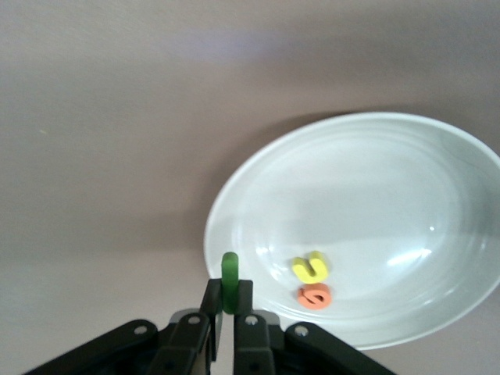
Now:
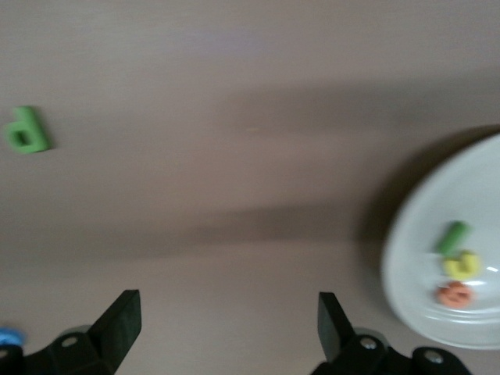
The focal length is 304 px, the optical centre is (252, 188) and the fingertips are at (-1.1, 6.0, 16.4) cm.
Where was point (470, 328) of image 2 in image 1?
[336, 329]
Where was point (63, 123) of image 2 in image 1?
out of view
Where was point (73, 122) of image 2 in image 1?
out of view
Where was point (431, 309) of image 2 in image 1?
[292, 310]
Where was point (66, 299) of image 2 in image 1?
out of view
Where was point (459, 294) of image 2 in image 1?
[317, 297]
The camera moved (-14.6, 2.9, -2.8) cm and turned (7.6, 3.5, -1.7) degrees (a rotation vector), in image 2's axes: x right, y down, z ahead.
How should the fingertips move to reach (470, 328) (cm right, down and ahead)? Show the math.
Same point in image 1: (336, 329)
Lens distortion: small
Without the rotation = (336, 329) rotated by (-7.6, -3.5, 1.7) degrees = (317, 381)
Disparity in x = 317 - 470 = -153 px
Pixels from centre = 317 - 252 = 65 px
Depth = (focal length · move right - pixels from centre · move ahead) / disparity = (304 · (-14.6) - 65 · (-2.8)) / (-153) = (-4438.4 - (-182)) / (-153) = -4256.4 / (-153) = 27.8 cm
Right of the camera ≈ 20.3 cm
Down from the camera ≈ 13.0 cm
From the fingertips = (right, down, depth) - fingertips = (20.3, 13.0, 27.8) - (-1.1, 6.0, 16.4) = (21.4, 7.0, 11.4) cm
Between the fingers? no
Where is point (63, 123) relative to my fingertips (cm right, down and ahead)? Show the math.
Same point in image 1: out of view, so can't triangulate
Depth by eye ≈ 22.0 cm
Right of the camera ≈ -13.8 cm
Down from the camera ≈ -4.8 cm
From the fingertips = (right, down, depth) - fingertips = (-13.8, -4.8, 22.0) - (-1.1, 6.0, 16.4) = (-12.7, -10.8, 5.6) cm
Between the fingers? no
